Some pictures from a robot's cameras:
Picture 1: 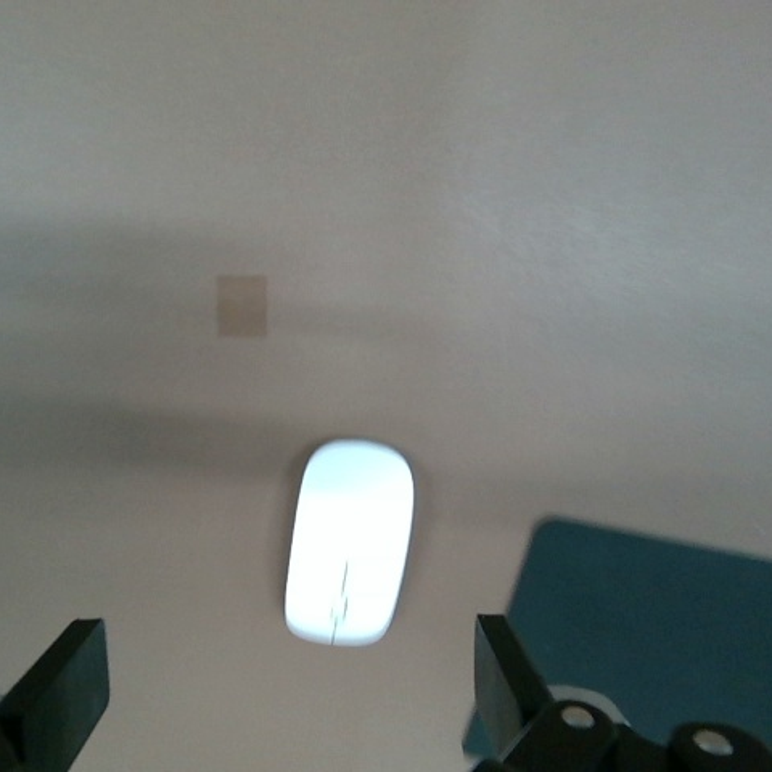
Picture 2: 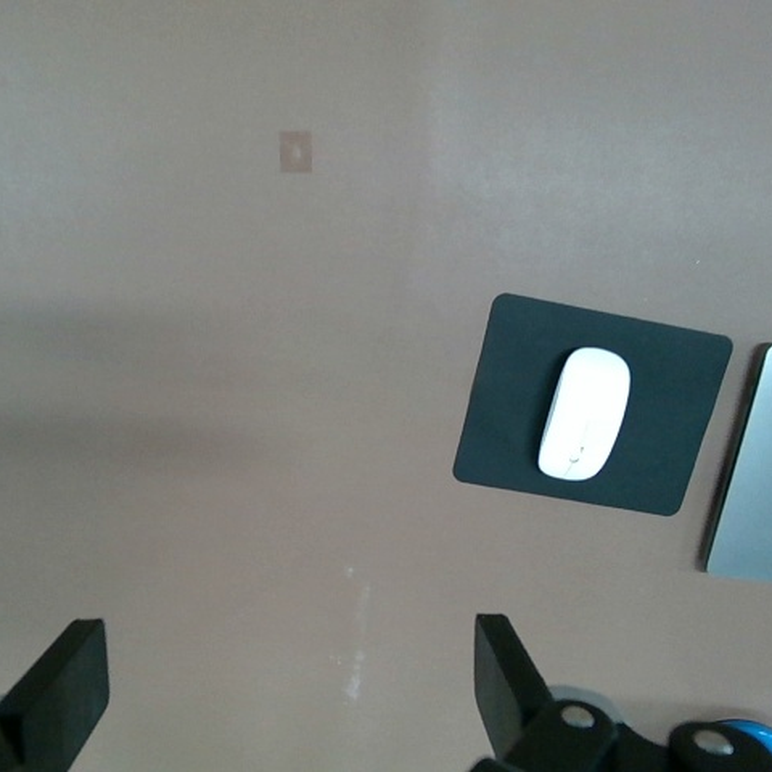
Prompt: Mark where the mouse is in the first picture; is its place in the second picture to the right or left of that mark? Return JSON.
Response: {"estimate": "right"}

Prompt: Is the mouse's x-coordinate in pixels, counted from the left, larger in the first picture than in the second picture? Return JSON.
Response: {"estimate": "no"}

